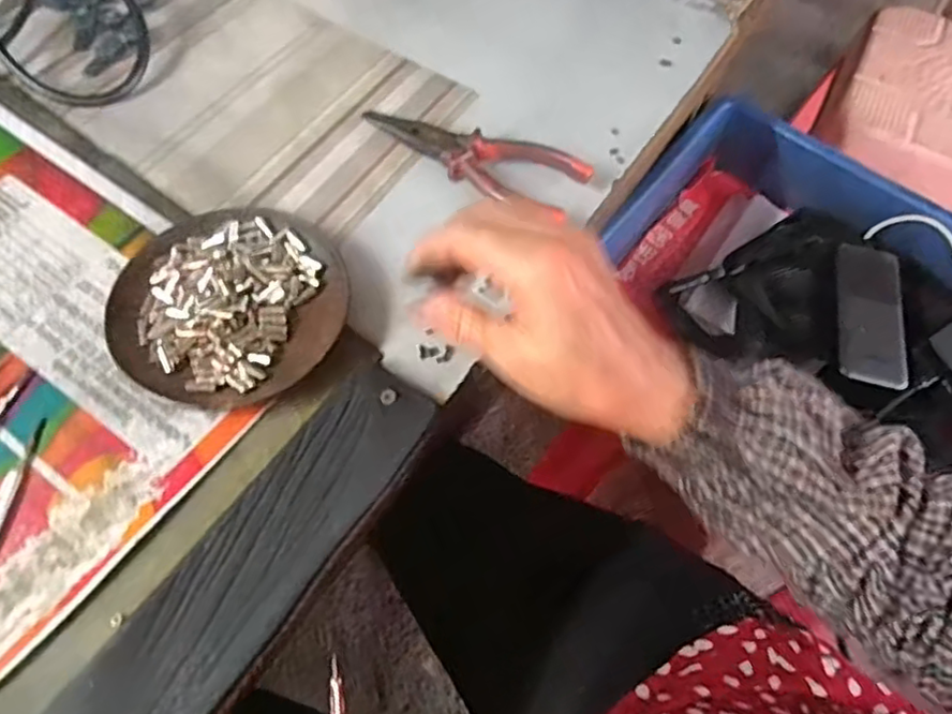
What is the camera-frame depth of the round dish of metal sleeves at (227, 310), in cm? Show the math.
Opposite edges: (104, 310), (348, 310)
Actual size parallel to the image plane ≈ 12.5 cm
Size in the image = 348 - 104 = 244 px
Focal length ≈ 670 px
Distance from the camera = focal length · actual size / size in the image = 670 · 12.5 / 244 = 34.3 cm
